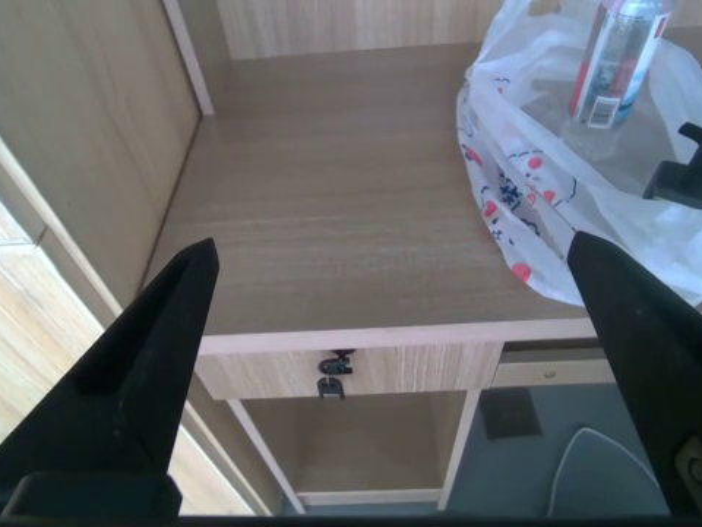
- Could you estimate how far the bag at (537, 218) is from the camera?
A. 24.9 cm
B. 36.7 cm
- B. 36.7 cm
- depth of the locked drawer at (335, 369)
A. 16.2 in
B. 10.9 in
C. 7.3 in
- A. 16.2 in
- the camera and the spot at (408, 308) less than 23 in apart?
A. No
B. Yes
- B. Yes
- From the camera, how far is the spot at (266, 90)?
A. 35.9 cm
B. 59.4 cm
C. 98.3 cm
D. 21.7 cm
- B. 59.4 cm
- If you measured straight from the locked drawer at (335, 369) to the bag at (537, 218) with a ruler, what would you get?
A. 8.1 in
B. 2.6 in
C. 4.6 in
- A. 8.1 in
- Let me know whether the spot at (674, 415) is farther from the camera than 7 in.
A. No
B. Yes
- A. No
